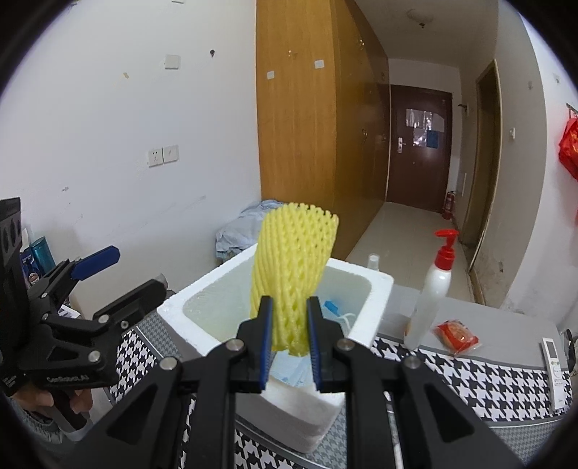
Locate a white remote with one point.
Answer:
[554, 357]

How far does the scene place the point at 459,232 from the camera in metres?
2.218

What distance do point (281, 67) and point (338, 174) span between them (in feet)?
2.757

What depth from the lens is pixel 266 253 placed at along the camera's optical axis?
14.4 cm

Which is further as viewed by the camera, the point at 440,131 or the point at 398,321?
the point at 440,131

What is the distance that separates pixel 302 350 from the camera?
0.334ft

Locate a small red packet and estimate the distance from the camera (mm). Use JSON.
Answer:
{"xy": [456, 337], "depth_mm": 271}

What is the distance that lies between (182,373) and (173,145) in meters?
1.180

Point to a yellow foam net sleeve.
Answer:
[294, 266]

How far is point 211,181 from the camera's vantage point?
1.224 metres

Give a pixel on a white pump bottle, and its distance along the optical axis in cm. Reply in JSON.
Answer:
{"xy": [431, 296], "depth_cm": 24.9}

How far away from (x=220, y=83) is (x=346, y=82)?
0.807m

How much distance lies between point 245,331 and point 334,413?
79mm

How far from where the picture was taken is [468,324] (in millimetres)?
310

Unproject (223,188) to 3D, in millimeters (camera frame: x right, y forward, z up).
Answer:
(-417, 1325, 361)

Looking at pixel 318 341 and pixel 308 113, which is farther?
pixel 308 113

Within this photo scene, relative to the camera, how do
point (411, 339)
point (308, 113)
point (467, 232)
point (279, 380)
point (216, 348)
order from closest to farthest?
1. point (216, 348)
2. point (279, 380)
3. point (411, 339)
4. point (308, 113)
5. point (467, 232)

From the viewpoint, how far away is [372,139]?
2002 mm

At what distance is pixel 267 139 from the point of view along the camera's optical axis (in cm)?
142.3

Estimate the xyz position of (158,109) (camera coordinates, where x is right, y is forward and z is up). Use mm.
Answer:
(-640, 787, 667)

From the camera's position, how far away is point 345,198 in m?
1.568
